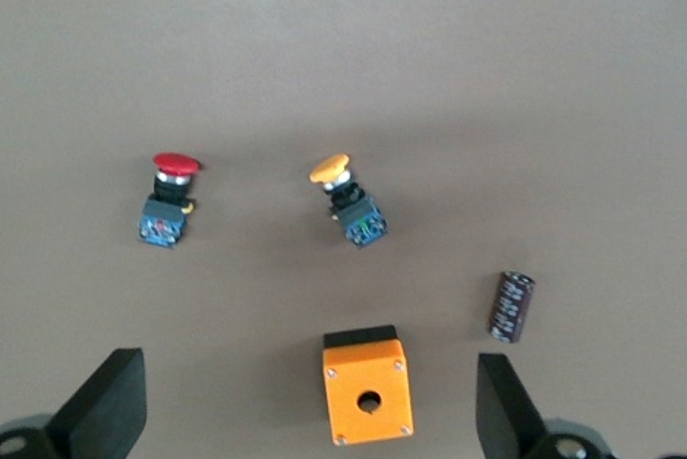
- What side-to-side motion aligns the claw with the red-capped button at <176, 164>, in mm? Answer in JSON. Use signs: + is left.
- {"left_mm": 140}
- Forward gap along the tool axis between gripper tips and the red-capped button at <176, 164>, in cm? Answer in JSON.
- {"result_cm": 33.3}
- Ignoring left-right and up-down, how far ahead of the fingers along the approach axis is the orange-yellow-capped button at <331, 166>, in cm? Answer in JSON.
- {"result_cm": 33.6}
